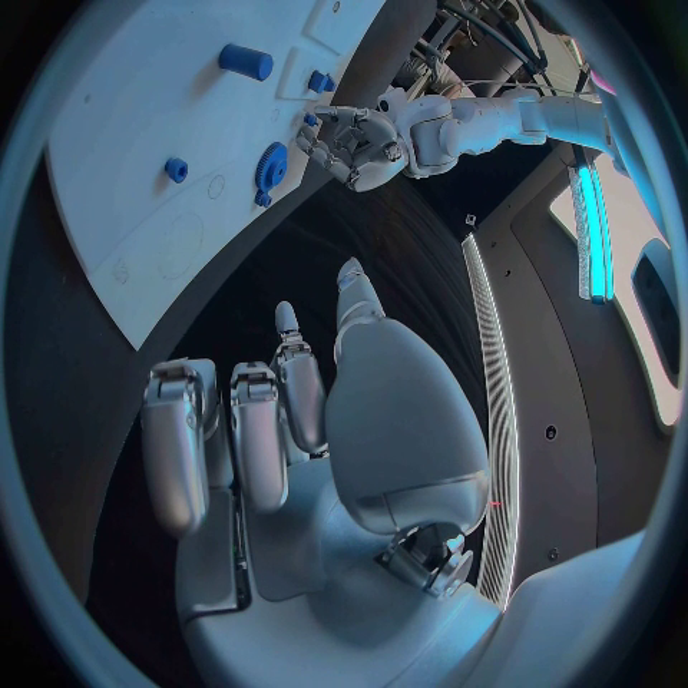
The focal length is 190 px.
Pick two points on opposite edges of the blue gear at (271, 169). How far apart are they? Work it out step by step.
Physical span ≈ 7.7 cm
Edges: (255, 202), (283, 145)
Span in pixels = sqrt((283 - 255)^2 + (202 - 145)^2) = 64 px
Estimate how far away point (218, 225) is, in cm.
19.9
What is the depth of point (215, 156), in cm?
12.9
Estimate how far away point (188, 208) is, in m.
0.136
